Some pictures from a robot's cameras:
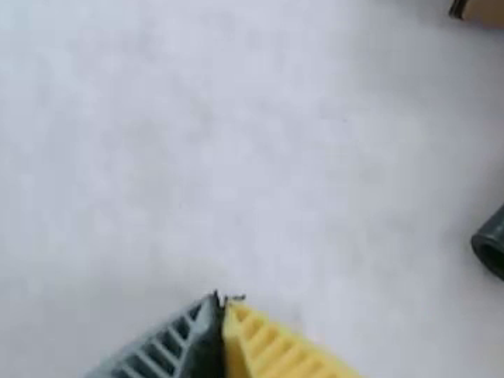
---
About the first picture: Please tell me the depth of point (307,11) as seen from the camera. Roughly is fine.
0.19 m

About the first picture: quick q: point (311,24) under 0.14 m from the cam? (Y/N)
N

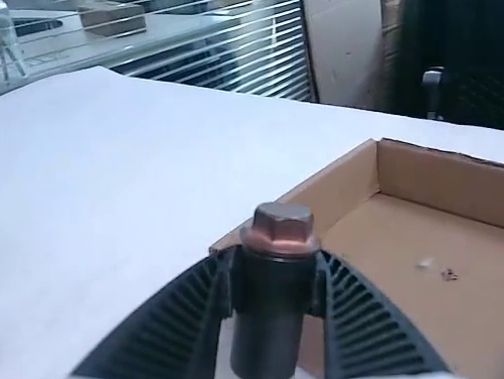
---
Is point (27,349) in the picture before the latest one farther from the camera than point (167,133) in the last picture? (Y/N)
N

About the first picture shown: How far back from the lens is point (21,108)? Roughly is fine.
0.19 m

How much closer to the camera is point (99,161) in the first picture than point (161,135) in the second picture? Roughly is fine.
0.29 m

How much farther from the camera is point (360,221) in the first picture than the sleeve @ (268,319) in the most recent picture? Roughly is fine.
0.05 m

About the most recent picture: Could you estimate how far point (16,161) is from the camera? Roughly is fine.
0.45 m

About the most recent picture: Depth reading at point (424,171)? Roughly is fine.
0.28 m

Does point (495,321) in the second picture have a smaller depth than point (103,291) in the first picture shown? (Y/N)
N

